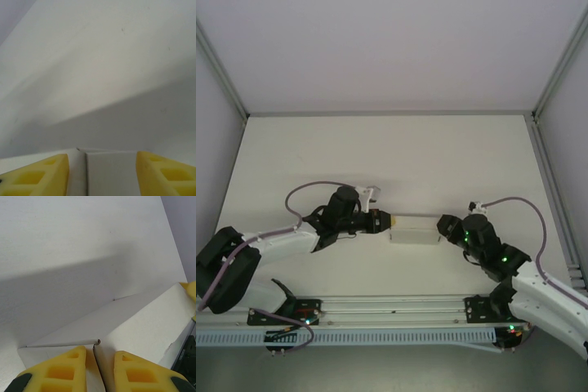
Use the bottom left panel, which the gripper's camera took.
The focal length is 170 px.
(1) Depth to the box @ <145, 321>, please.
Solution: roughly 12.9 cm
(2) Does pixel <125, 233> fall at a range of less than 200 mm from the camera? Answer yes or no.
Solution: no
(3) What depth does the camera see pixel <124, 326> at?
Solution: roughly 10.9 cm
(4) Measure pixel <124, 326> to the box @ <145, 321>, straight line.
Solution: roughly 2.8 cm
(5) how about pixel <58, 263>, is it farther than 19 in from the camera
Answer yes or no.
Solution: no
